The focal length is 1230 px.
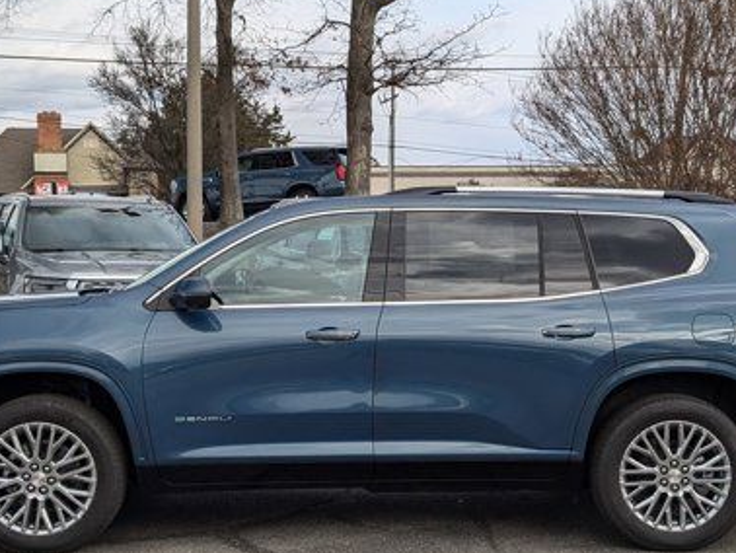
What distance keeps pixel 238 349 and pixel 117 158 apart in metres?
62.7

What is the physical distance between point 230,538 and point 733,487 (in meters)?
2.60

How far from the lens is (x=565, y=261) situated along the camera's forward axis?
6335 millimetres

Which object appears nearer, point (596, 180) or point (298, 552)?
point (298, 552)

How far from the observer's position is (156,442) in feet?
19.8

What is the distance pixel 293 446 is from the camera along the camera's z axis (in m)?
6.04

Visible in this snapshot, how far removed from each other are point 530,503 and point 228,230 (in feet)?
8.10

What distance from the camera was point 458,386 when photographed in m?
6.09

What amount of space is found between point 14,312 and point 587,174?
11.8 meters

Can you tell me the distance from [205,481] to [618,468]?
6.79ft

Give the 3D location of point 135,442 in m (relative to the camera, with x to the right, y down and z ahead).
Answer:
(-1.14, 0.82, 6.04)

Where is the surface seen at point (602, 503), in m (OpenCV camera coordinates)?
(1.18, 1.14, 6.14)

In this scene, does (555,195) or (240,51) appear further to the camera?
(240,51)

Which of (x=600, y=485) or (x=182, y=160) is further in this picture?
(x=182, y=160)

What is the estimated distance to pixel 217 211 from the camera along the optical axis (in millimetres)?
31549

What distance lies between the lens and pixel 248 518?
6881mm

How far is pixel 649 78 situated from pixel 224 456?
11.1 meters

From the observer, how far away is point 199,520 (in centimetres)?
684

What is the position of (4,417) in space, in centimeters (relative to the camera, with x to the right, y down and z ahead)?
(-178, 69, 604)

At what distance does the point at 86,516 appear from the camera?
19.8 feet

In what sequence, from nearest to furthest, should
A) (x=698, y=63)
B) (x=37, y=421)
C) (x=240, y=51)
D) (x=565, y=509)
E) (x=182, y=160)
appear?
(x=37, y=421) < (x=565, y=509) < (x=698, y=63) < (x=240, y=51) < (x=182, y=160)

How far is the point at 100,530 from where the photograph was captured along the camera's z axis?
608 centimetres

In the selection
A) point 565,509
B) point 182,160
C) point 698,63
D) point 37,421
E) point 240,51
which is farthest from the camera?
point 182,160
